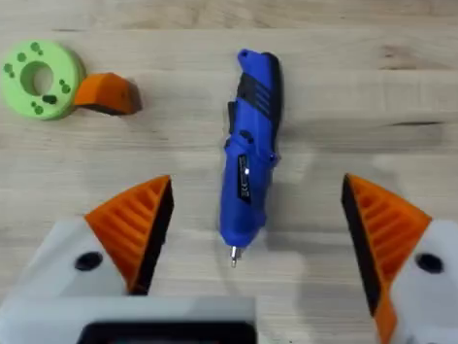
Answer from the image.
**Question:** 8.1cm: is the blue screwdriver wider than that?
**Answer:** no

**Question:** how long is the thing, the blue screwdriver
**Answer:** 20cm

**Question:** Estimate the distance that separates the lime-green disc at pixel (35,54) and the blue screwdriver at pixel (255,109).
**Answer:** 25cm

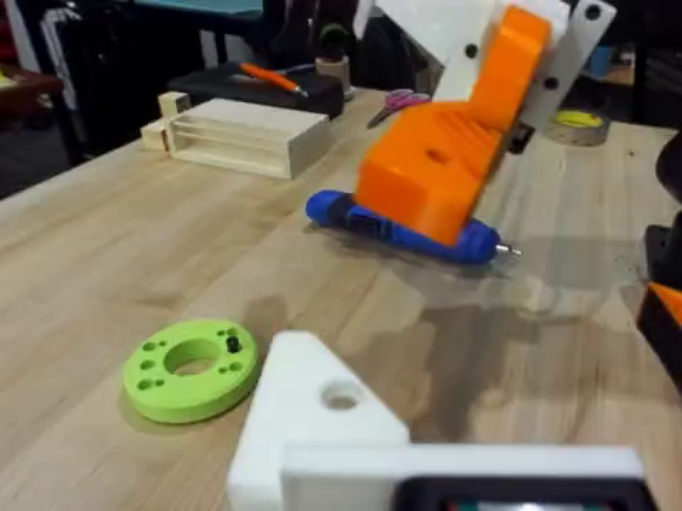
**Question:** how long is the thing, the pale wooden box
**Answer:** 21cm

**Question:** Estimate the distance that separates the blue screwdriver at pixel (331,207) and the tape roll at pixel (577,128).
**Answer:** 45cm

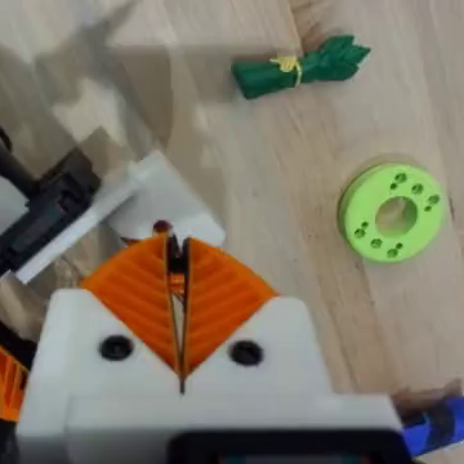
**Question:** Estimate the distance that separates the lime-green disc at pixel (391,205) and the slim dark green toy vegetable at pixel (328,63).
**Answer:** 15cm

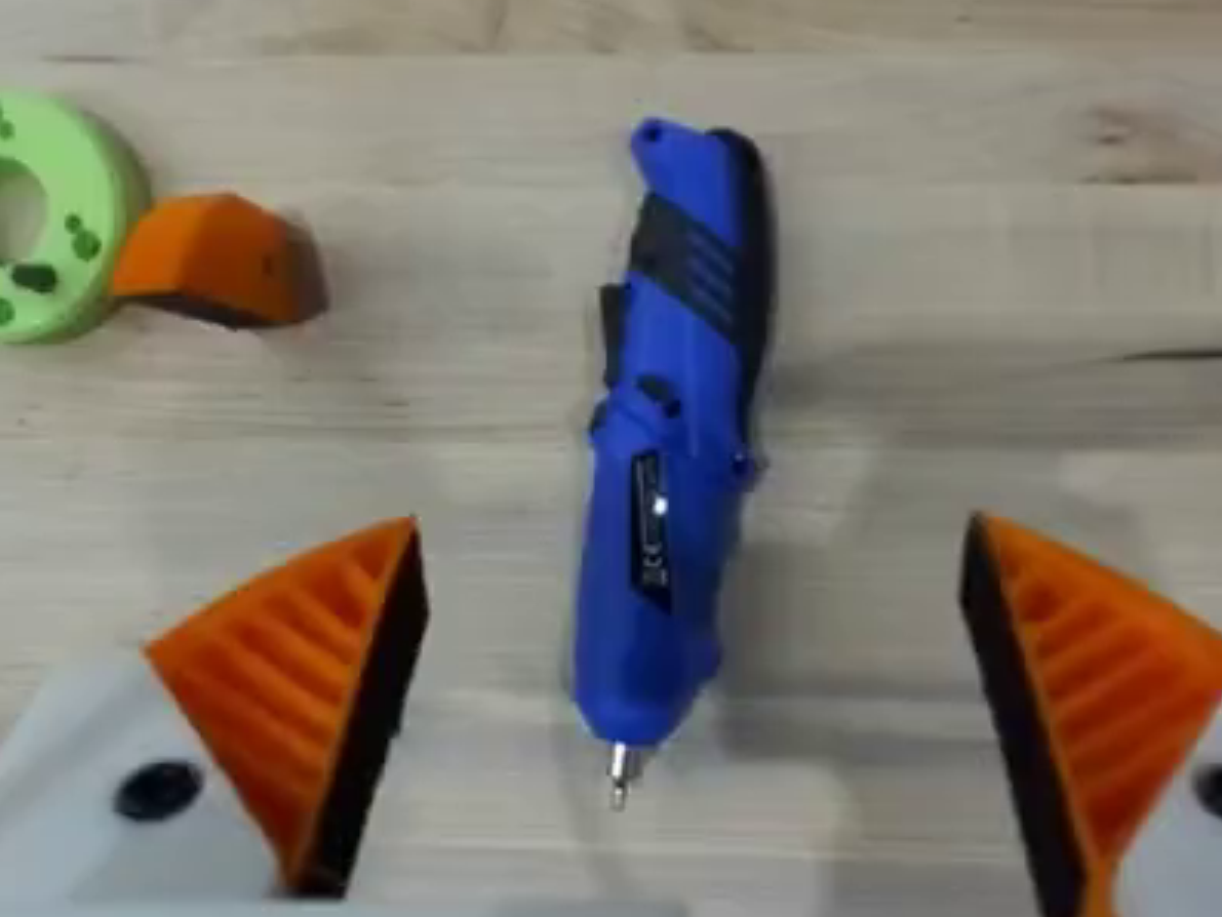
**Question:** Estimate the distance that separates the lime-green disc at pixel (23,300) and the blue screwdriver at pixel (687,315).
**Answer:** 23cm

